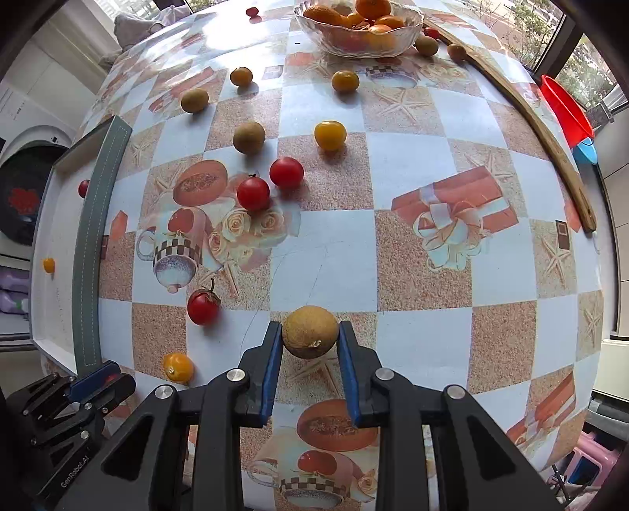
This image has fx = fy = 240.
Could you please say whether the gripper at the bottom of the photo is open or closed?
It looks open.

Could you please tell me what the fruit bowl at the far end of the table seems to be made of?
It seems to be made of clear glass.

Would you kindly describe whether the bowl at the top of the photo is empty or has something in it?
It has orange fruit in it.

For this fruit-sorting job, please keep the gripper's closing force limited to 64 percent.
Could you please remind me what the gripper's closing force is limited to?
The closing force is limited to 64 percent.

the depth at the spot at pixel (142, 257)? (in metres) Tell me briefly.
It's 0.171 m away.

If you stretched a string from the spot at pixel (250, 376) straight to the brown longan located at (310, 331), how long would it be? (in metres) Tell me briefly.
Close to 0.034 m.

